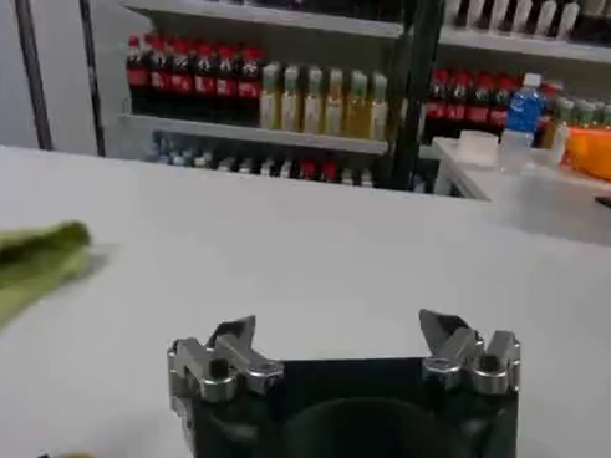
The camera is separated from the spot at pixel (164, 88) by 1361mm.
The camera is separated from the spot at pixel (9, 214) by 485mm.
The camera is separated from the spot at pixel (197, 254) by 433mm.
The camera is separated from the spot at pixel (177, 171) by 673mm.
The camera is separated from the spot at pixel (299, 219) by 538mm.
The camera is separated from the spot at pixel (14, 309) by 330mm.
